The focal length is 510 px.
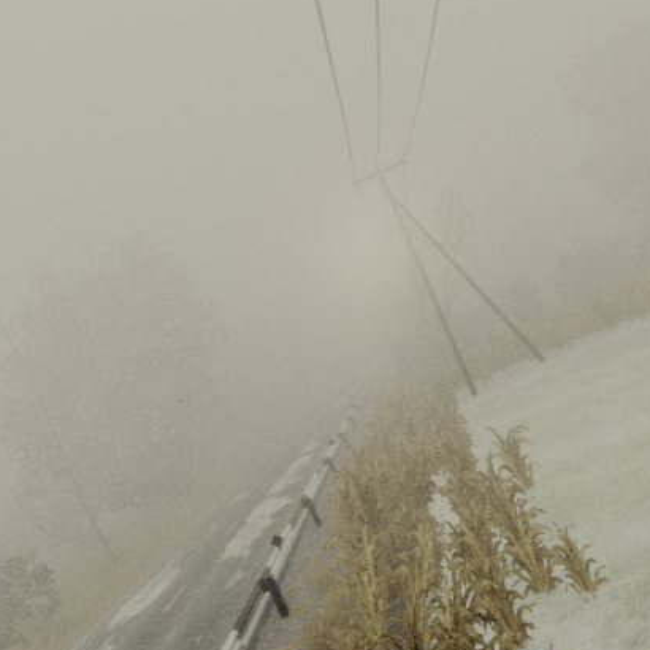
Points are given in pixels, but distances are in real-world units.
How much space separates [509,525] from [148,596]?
14196 mm

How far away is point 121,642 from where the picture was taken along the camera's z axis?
14.8 meters

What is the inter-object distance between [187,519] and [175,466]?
11.0m

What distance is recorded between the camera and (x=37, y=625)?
21930mm

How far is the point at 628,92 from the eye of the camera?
33.4 meters

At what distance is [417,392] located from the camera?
32.2m

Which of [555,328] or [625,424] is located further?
[555,328]

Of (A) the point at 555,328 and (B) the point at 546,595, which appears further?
(A) the point at 555,328

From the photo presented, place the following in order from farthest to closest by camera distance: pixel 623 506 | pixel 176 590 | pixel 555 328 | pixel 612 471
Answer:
1. pixel 555 328
2. pixel 176 590
3. pixel 612 471
4. pixel 623 506

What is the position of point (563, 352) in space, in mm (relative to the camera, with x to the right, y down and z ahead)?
(11834, 1372, 23859)

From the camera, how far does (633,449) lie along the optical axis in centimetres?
1151

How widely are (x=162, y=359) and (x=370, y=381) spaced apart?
29.7 metres

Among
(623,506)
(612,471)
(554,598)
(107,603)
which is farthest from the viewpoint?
(107,603)

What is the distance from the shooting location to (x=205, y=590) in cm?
1536

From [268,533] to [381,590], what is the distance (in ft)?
30.5

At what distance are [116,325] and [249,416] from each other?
21.6 meters

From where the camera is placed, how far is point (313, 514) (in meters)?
16.6

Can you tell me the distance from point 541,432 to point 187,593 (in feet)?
38.2

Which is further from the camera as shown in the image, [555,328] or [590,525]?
[555,328]
